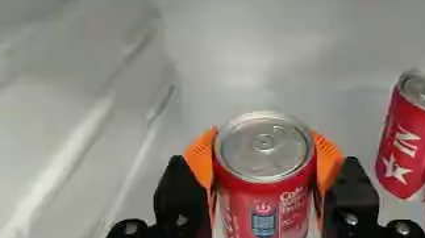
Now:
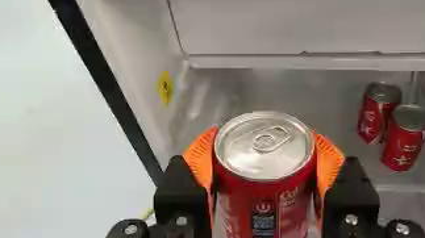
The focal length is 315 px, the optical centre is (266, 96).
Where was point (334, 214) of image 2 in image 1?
on the gripper
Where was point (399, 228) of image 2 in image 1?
on the gripper
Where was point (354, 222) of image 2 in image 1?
on the gripper
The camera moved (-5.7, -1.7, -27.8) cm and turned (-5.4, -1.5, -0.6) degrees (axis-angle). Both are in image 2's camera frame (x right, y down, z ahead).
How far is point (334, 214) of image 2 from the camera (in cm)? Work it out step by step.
In image 1: it moves with the camera, so can't triangulate
Estimated depth ≈ 13.1 cm
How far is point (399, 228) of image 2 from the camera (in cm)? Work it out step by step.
In image 1: it moves with the camera, so can't triangulate
Estimated depth ≈ 12.5 cm
